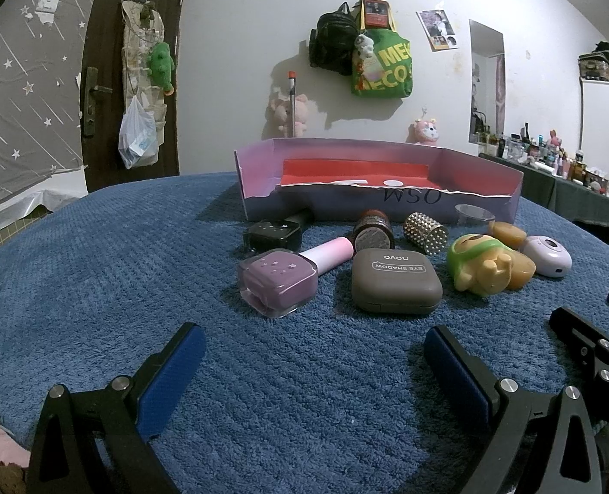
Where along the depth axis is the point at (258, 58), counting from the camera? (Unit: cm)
I'd estimate 115.9 cm.
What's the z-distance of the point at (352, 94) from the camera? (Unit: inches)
About 49.2 in from the camera.
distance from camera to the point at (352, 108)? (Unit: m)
It's roughly 1.286 m from the lens.
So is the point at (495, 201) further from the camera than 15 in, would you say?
no
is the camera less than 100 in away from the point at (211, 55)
yes
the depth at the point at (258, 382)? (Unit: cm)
The camera is 9.3 cm from the point at (258, 382).
